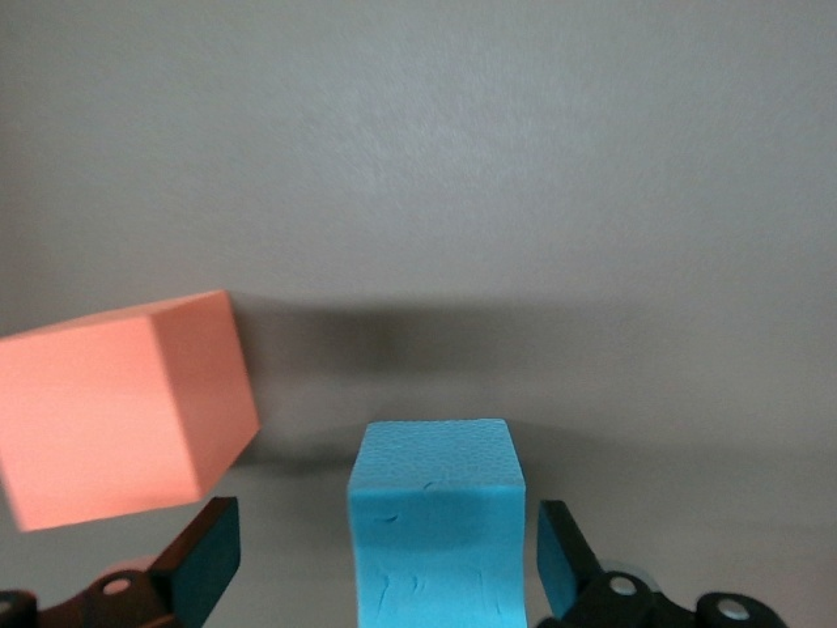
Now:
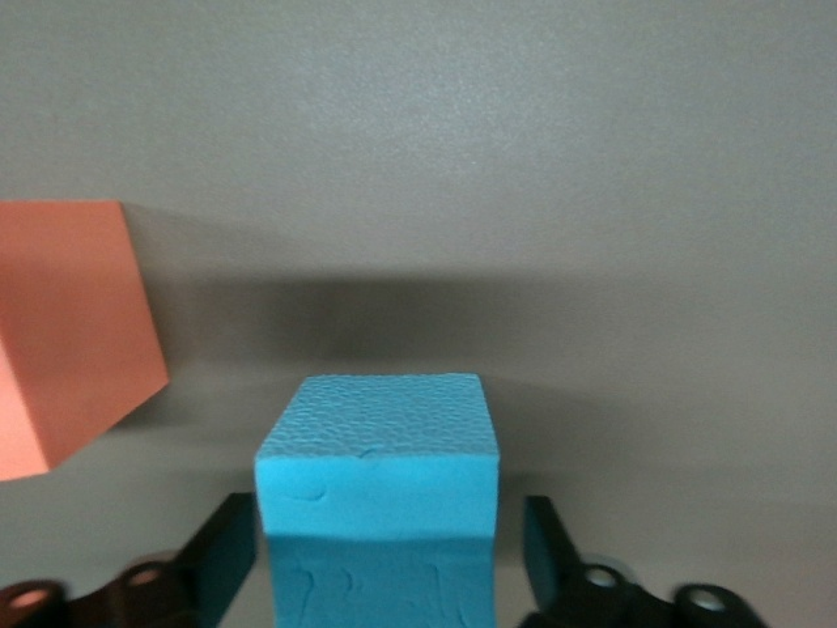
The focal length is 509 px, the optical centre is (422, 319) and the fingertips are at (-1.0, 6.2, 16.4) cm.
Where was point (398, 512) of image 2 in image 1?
[452, 529]
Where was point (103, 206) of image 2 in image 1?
[217, 295]
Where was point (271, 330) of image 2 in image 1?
[339, 386]
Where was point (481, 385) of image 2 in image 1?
[508, 428]
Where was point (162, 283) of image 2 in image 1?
[257, 353]
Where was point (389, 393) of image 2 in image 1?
[436, 436]
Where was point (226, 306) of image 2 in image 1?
[305, 369]
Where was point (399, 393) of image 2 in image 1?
[444, 436]
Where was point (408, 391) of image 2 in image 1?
[451, 435]
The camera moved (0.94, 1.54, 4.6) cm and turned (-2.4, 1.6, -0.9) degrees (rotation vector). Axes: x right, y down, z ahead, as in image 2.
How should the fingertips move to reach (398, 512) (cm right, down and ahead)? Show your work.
Match in image 1: (452, 529)
Lens distortion: small
With the camera's turn undone = (452, 529) rotated by (2.4, -1.6, 0.9) degrees = (434, 505)
Shift in x = 434 - 398 = 36 px
Pixels from centre = 434 - 422 = 12 px
Depth = (focal length * move right - pixels from centre * move ahead) / shift = (509 * 0.94 - 12 * 4.6) / 36 = (478.46 - 55.2) / 36 = 423.26 / 36 = 11.8 cm
Right of the camera = (x - centre x) * depth / focal length = (398 - 422) * 11.8 / 509 = -0.6 cm
Down from the camera = (y - centre y) * depth / focal length = (512 - 319) * 11.8 / 509 = 4.5 cm
From the fingertips = (right, down, depth) - fingertips = (-0.6, 4.5, 11.8) - (-1.0, 6.2, 16.4) = (0.4, -1.7, -4.6) cm
Between the fingers? no
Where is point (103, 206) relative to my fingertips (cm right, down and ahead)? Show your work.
Match in image 1: (217, 295)
Lens distortion: small
With the camera's turn undone = (217, 295) rotated by (2.4, -1.6, 0.9) degrees = (200, 270)
Shift in x = 200 - 103 = 97 px
Pixels from centre = 200 - 422 = -222 px
Depth = (focal length * move right - pixels from centre * move ahead) / shift = (509 * 0.94 - (-222) * 4.6) / 97 = (478.46 - (-1021.2)) / 97 = 1499.66 / 97 = 15.5 cm
Right of the camera = (x - centre x) * depth / focal length = (103 - 422) * 15.5 / 509 = -9.7 cm
Down from the camera = (y - centre y) * depth / focal length = (206 - 319) * 15.5 / 509 = -3.4 cm
From the fingertips = (right, down, depth) - fingertips = (-9.7, -3.4, 15.5) - (-1.0, 6.2, 16.4) = (-8.7, -9.6, -0.9) cm
Between the fingers? no
